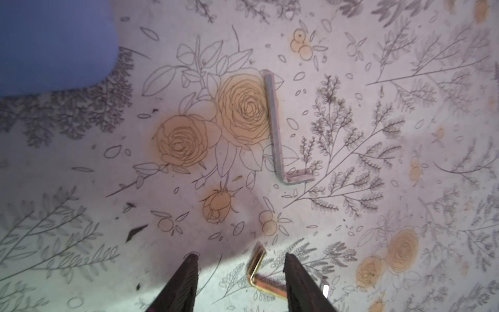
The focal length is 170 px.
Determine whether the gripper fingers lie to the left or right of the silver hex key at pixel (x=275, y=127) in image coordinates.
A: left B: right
A
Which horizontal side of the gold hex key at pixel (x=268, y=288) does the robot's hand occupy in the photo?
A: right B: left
B
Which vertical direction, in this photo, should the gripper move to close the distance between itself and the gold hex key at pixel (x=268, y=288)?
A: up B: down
B
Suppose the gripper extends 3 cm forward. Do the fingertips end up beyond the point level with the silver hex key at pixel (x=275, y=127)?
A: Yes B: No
B
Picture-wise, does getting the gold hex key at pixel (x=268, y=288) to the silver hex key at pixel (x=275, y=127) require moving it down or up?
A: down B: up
B
